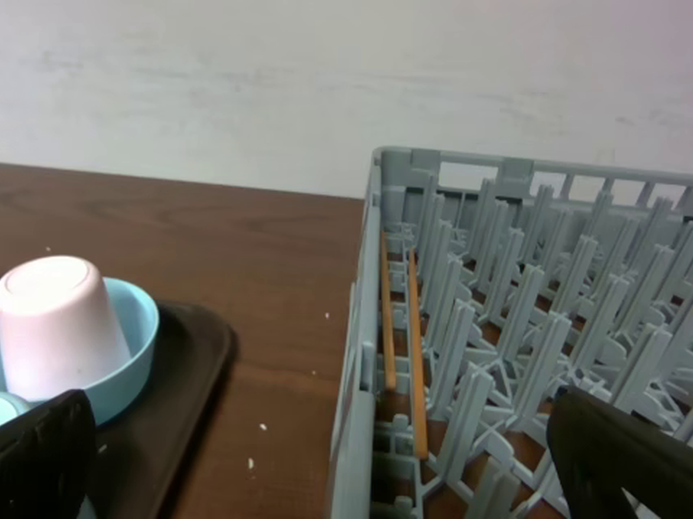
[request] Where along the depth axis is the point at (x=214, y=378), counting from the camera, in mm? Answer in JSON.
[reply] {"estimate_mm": 313}
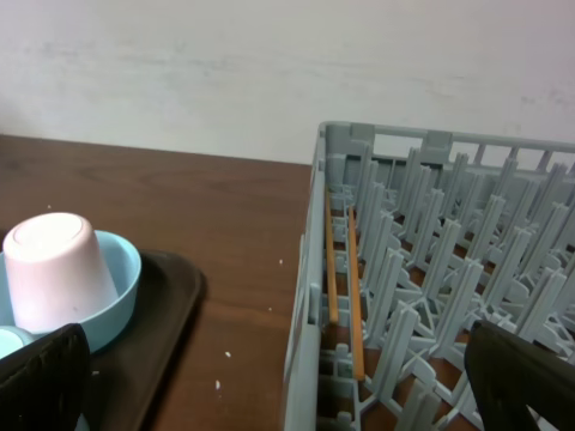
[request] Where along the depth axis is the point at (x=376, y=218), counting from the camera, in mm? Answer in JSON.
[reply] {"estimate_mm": 369}
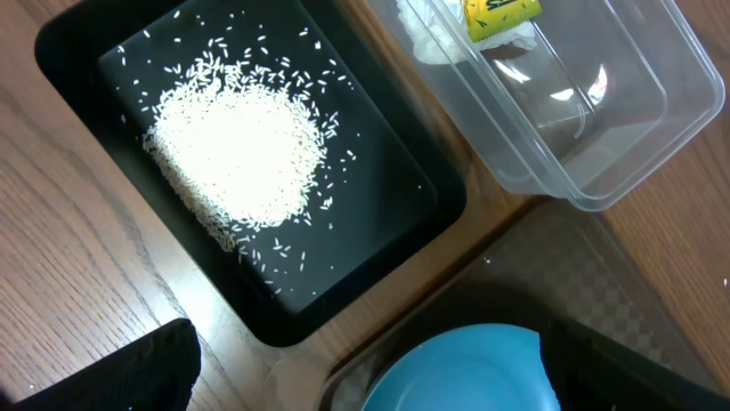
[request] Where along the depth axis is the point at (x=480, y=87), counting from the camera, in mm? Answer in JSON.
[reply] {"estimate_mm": 237}
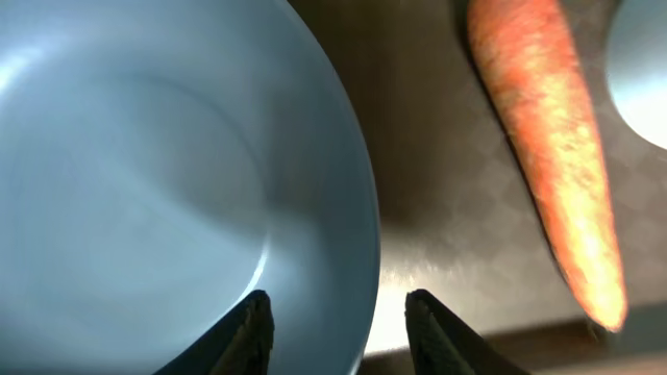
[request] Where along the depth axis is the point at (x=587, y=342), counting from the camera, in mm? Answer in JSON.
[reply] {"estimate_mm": 141}
